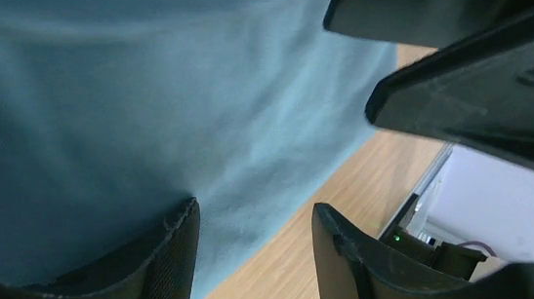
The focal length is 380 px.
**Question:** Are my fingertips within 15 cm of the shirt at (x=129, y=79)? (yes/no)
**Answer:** Yes.

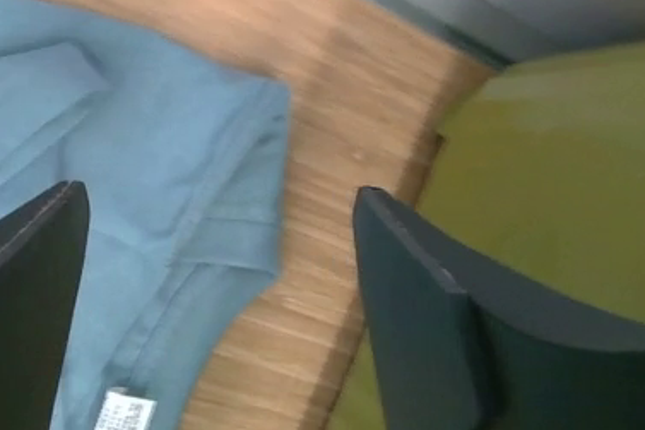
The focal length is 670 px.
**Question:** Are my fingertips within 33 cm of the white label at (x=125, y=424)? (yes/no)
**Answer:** Yes.

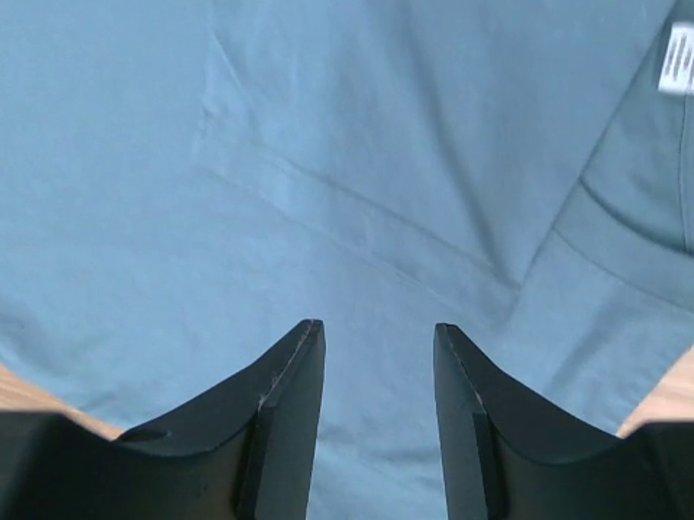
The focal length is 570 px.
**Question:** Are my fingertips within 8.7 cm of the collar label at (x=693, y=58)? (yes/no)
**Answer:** No.

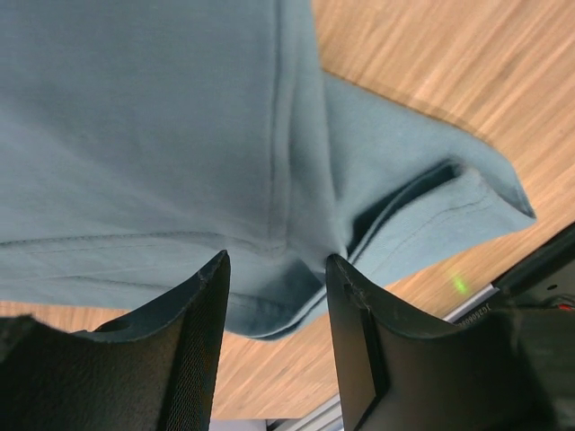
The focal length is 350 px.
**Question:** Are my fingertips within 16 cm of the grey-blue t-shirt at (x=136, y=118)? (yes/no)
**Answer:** Yes.

